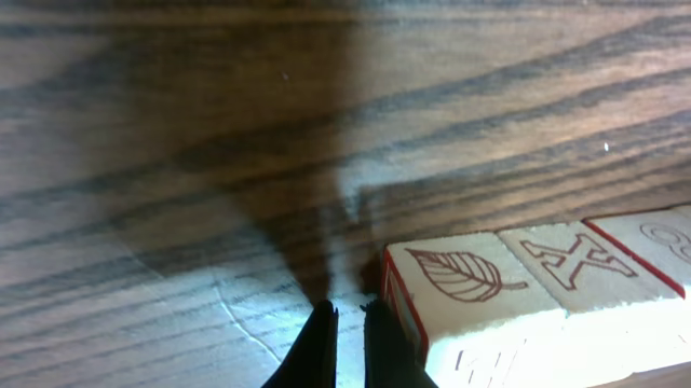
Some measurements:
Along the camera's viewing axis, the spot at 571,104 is 0.080 m out.
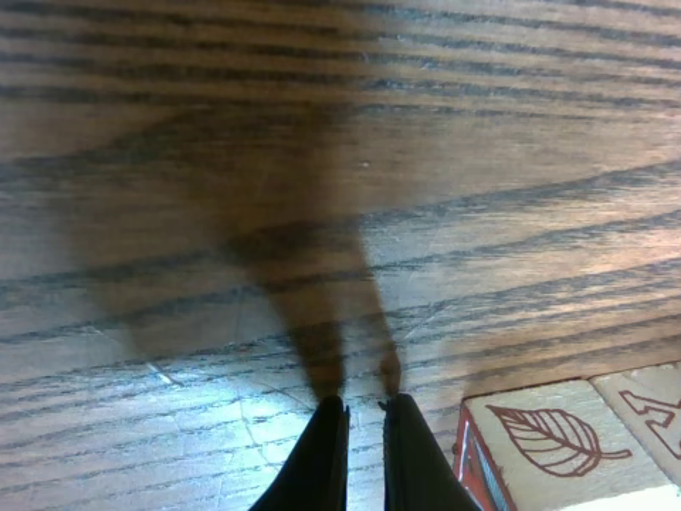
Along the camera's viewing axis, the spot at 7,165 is 0.065 m out.
